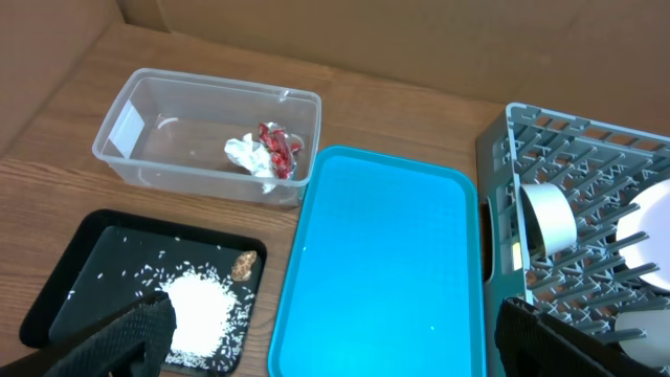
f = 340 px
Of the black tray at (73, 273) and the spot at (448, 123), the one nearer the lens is the black tray at (73, 273).
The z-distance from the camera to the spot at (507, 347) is 9 cm.
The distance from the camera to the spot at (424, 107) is 73 cm.
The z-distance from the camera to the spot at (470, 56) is 68 cm.
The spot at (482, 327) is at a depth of 51 cm.
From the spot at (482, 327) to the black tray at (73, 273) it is 59 cm.
